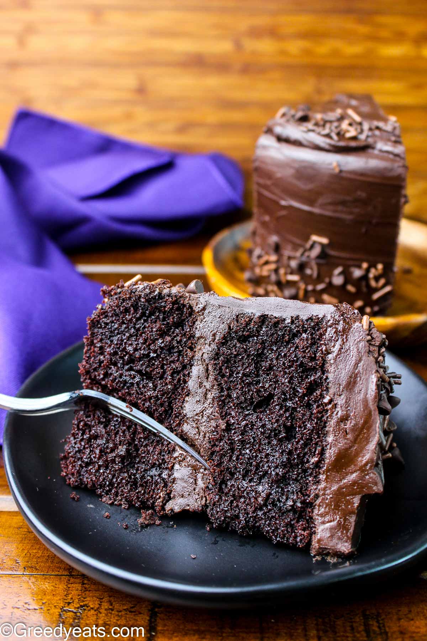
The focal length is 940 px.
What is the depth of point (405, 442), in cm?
34.0
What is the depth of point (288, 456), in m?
0.315
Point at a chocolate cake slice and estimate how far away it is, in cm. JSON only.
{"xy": [235, 411], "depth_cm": 32.3}
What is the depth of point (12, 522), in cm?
32.0
